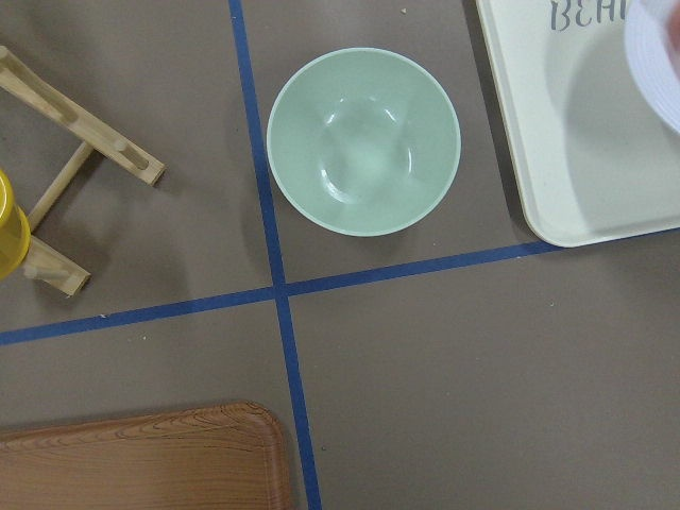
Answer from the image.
From this vantage point, how far off is point 377,156, in m?
0.379 m
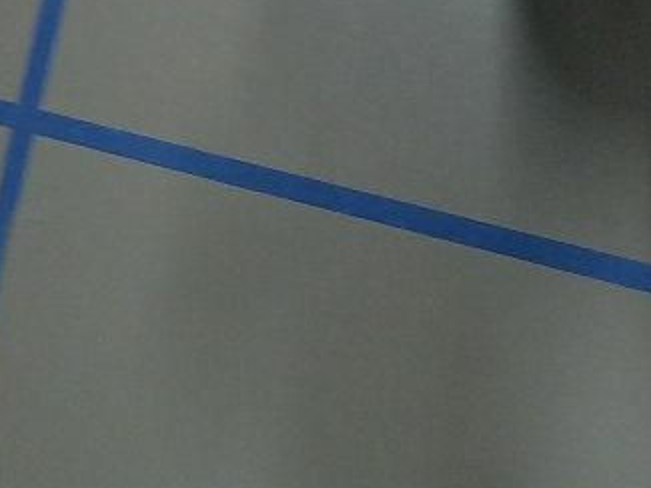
From this vantage point, how far off is point 165,289, in m?
0.368 m
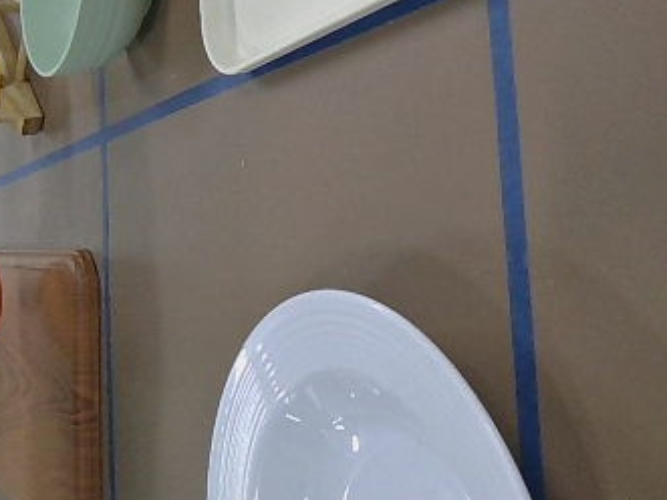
From this vantage point, how far off is point 353,438, in m?
0.376 m
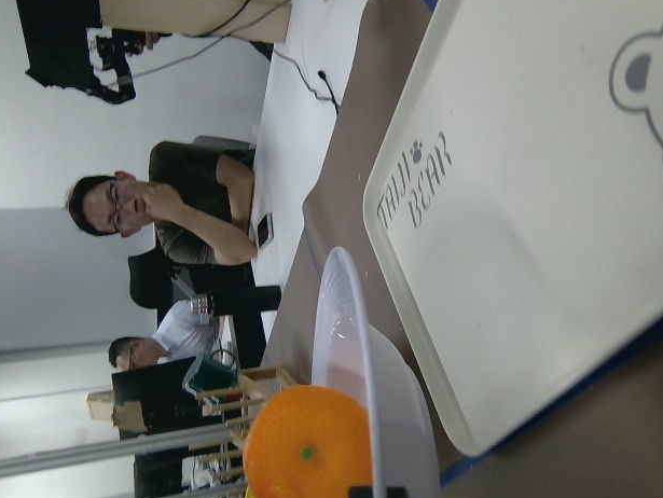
From this vantage point, how far off is point 651,404, in m?
0.242 m
